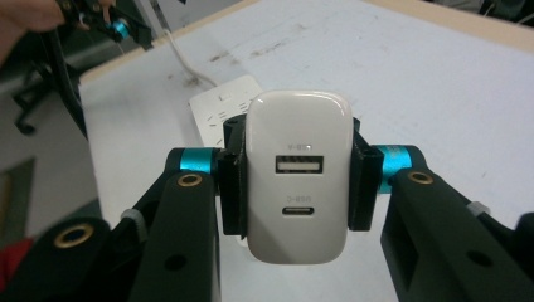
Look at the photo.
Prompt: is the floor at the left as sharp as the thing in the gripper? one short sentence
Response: No, the floor at the left is blurrier than the held object.

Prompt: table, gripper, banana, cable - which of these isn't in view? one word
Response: banana

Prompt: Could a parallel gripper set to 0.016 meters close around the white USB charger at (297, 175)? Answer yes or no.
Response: no

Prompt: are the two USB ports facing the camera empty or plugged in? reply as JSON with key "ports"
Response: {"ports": "empty"}

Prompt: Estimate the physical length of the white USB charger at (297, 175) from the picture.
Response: approximately 0.060 meters

